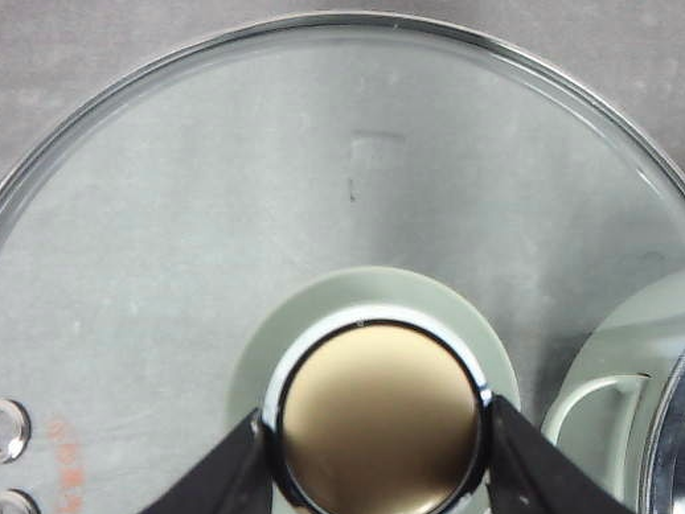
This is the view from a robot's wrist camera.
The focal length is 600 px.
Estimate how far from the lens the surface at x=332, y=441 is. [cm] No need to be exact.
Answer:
around 9 centimetres
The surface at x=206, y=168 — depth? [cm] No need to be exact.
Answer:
around 41 centimetres
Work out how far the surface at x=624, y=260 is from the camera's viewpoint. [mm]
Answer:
around 362 millimetres
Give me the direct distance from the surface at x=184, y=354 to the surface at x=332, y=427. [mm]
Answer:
around 310 millimetres
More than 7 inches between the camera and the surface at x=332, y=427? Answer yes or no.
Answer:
no
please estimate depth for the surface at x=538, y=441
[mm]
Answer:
around 84 millimetres
